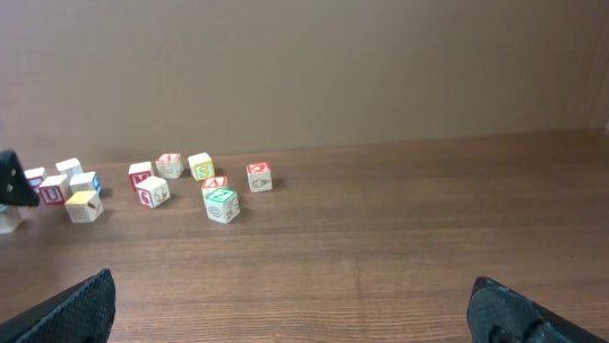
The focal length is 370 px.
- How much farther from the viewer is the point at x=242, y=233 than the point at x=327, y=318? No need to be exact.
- 4 inches.
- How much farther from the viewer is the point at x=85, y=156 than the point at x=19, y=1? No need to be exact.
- 5 inches.
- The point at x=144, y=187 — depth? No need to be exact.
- 19 inches.
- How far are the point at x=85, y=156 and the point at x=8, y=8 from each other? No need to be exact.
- 10 inches.
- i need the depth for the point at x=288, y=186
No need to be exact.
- 20 inches.
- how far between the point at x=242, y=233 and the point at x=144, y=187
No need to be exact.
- 6 inches.
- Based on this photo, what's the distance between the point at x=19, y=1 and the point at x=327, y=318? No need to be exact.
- 24 inches.
